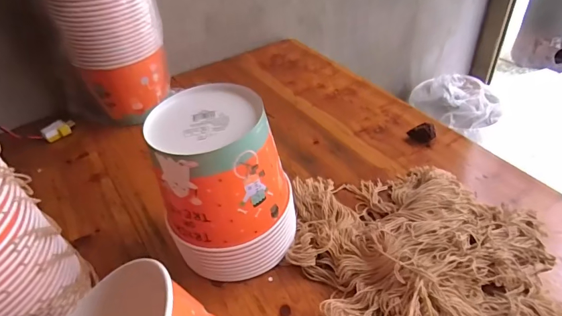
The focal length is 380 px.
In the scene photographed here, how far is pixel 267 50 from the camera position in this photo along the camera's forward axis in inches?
38.55

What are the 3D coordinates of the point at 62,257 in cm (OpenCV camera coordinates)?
(-25.2, 11.5, 44.3)

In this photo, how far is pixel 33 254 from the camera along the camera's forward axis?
0.39 meters

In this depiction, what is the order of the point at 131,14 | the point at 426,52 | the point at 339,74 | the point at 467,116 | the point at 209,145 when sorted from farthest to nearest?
the point at 426,52, the point at 467,116, the point at 339,74, the point at 131,14, the point at 209,145

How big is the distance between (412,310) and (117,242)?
40.0cm

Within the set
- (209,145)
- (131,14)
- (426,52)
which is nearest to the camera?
(209,145)

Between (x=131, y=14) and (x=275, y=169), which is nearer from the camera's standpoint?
(x=275, y=169)

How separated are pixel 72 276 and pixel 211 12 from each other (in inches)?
25.23

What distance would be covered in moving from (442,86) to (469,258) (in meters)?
0.92

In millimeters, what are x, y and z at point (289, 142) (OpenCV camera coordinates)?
(15, -26, 670)

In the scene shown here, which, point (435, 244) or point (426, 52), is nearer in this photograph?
point (435, 244)

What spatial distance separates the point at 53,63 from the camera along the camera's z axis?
28.63 inches

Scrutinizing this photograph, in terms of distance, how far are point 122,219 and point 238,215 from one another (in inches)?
9.80

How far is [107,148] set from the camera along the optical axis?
70.8 centimetres

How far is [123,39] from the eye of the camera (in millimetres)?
648

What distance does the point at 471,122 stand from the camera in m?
1.16

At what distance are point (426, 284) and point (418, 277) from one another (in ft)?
0.04

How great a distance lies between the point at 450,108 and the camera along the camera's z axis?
1.17 m

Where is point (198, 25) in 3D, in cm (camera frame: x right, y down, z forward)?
(-18.7, -30.4, 87.5)

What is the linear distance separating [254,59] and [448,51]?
846 millimetres

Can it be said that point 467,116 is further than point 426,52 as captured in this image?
No

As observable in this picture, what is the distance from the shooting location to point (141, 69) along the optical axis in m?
0.70

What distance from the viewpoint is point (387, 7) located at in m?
1.13
